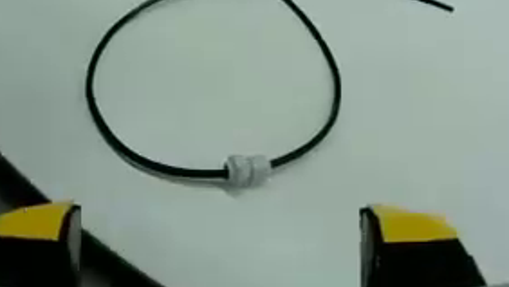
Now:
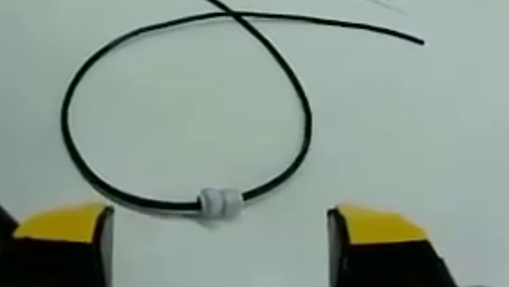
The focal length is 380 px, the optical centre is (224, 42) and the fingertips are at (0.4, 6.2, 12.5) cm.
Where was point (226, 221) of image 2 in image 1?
[253, 189]
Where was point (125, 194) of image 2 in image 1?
[151, 161]
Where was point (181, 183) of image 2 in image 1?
[208, 150]
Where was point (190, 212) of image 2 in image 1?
[217, 179]
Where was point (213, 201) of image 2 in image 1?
[241, 168]
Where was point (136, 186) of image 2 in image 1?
[162, 154]
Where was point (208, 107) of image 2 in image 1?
[236, 72]
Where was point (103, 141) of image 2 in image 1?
[129, 106]
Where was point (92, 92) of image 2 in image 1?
[118, 58]
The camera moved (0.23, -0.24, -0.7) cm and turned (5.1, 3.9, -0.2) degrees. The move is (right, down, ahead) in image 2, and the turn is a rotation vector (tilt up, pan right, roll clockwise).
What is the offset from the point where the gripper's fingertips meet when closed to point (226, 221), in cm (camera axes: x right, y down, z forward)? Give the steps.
Match in image 1: (253, 189)
Lens distortion: too large to triangulate
Depth ~ 26.3 cm
Right of the camera ~ 0.2 cm
Down from the camera ~ 13.4 cm
Offset = (right, down, depth) - fingertips = (0.2, 13.4, 26.3) - (0.4, 6.2, 12.5) = (-0.2, 7.2, 13.8) cm
Would the fingertips close on that exact spot? no
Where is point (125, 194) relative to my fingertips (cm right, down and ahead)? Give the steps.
Match in image 1: (151, 161)
Lens distortion: too large to triangulate
Depth ~ 26.3 cm
Right of the camera ~ -7.5 cm
Down from the camera ~ 11.4 cm
Offset = (right, down, depth) - fingertips = (-7.5, 11.4, 26.3) - (0.4, 6.2, 12.5) = (-7.9, 5.2, 13.8) cm
Would the fingertips close on that exact spot? no
